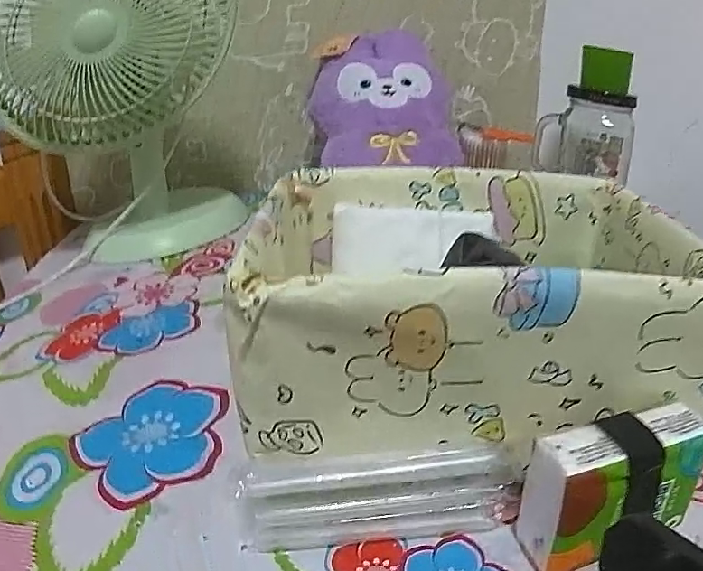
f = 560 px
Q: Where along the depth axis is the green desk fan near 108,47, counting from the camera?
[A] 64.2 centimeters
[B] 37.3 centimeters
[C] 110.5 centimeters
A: B
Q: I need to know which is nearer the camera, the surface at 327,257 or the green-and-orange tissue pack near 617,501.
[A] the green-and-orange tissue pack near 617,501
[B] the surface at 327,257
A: A
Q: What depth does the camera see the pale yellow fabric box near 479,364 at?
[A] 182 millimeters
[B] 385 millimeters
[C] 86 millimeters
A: A
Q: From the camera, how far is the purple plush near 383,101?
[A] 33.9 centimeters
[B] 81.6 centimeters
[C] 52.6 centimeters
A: C
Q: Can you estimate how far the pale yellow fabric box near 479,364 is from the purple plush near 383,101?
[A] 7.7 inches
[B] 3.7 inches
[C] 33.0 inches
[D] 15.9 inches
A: D
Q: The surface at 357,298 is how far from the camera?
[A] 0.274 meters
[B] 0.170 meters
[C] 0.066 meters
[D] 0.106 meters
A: B
